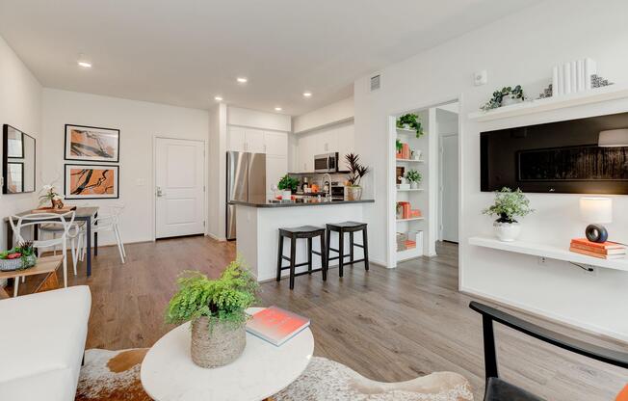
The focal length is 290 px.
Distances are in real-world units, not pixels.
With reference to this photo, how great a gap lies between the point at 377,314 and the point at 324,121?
14.1 ft

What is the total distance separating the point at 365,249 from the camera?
3.93 metres

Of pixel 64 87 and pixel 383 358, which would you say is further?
pixel 64 87

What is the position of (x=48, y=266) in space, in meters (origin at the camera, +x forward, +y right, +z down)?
(2.45, -2.21, 0.55)

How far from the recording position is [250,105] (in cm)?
595

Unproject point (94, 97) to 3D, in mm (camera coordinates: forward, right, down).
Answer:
(5254, -3907, -1829)

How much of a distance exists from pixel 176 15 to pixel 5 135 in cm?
238

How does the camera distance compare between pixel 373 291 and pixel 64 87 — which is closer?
pixel 373 291

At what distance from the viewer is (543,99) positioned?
2406 millimetres

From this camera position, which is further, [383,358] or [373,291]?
[373,291]

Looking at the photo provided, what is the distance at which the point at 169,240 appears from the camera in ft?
19.7

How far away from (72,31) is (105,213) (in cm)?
339

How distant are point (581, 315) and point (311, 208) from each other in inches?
111

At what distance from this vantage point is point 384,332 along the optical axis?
2.32 meters

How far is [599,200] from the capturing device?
85.3 inches

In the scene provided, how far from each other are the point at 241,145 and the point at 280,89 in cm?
180

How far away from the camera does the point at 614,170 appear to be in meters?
2.22

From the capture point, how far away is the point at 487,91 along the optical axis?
9.60 feet

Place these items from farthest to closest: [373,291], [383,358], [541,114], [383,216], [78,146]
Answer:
[78,146] → [383,216] → [373,291] → [541,114] → [383,358]

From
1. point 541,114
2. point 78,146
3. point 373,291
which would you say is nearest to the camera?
point 541,114

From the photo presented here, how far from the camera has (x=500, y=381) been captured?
1.14 meters

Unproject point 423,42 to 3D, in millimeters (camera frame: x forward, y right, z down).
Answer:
(3316, 1230, -1772)

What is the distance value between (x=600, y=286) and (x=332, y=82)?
391cm
